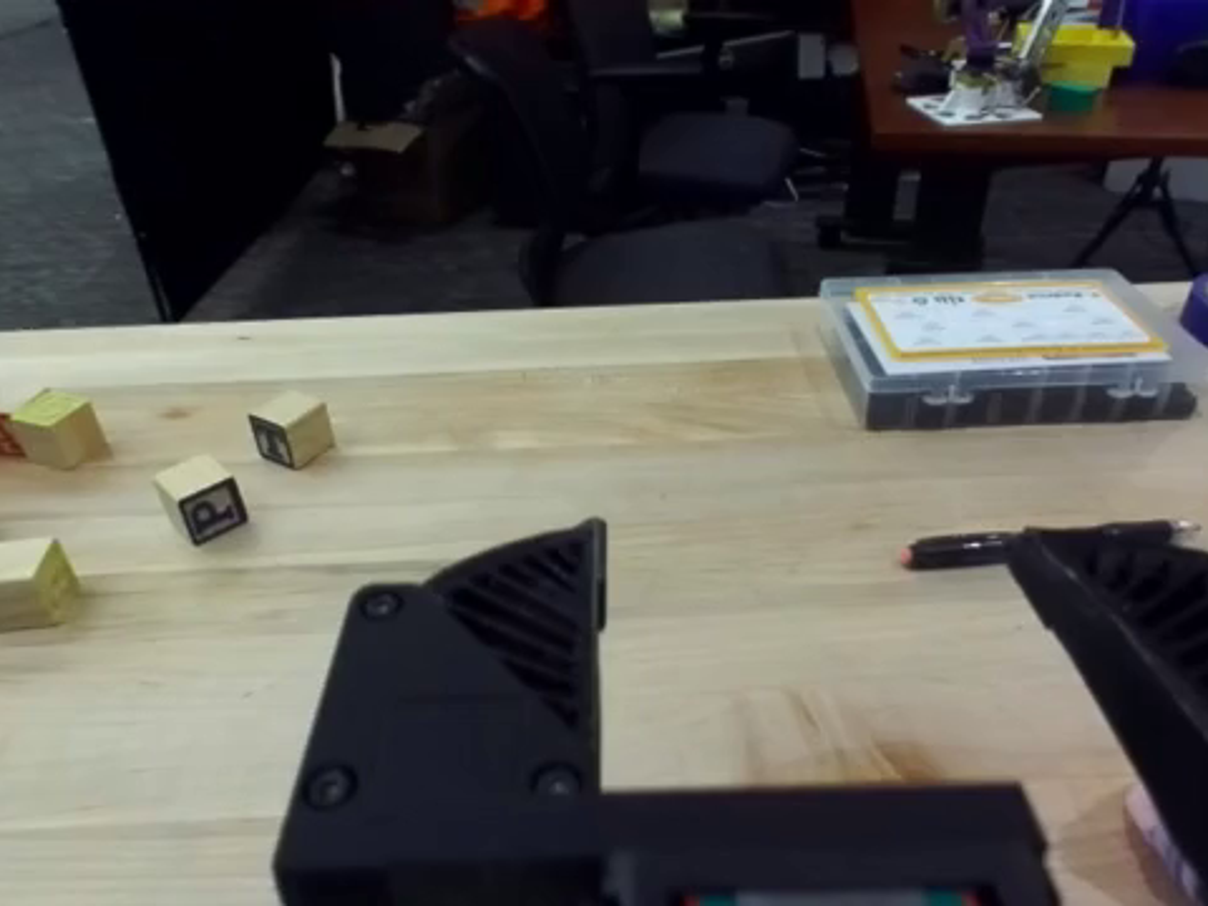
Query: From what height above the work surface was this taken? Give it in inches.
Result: Approximately 11.6 inches.
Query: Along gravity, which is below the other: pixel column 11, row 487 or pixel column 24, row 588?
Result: Pixel column 11, row 487.
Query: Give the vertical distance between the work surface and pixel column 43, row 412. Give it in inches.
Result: Approximately 1.1 inches.
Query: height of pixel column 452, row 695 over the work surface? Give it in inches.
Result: Approximately 8.6 inches.
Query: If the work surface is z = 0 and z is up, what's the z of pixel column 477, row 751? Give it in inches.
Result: Approximately 8.7 inches.
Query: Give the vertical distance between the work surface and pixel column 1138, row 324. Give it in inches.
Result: Approximately 1.4 inches.
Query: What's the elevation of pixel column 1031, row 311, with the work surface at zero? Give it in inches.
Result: Approximately 1.4 inches.
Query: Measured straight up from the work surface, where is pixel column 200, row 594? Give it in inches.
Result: Approximately 0.0 inches.
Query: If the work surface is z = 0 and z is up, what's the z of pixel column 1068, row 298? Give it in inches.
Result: Approximately 1.4 inches.
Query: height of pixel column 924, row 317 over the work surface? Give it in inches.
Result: Approximately 1.4 inches.
